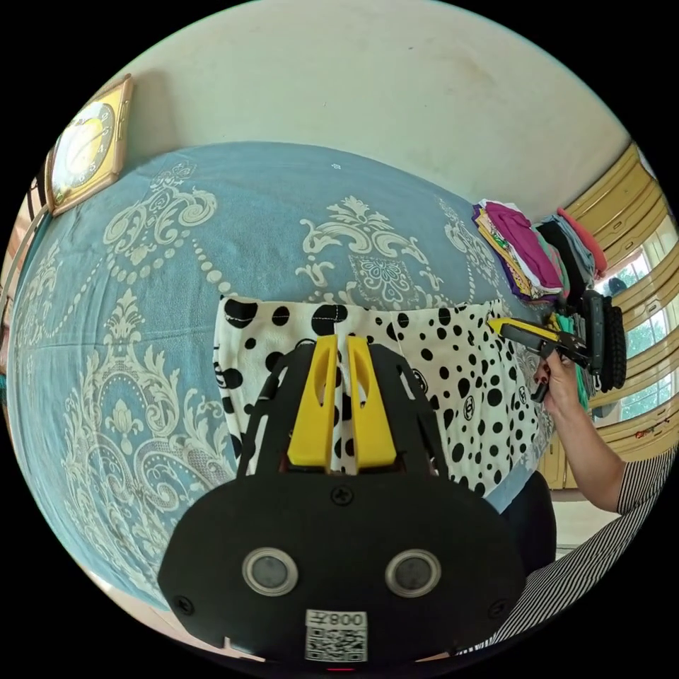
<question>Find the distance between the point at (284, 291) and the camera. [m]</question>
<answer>about 0.369 meters</answer>
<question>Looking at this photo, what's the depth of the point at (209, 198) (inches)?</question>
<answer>about 14.6 inches</answer>
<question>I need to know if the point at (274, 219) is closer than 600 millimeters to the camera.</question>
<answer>yes</answer>
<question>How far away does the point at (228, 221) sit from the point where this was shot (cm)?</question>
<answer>about 37.2 centimeters</answer>
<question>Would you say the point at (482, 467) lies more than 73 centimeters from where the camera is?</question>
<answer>no</answer>
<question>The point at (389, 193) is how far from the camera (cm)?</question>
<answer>about 61.7 centimeters</answer>
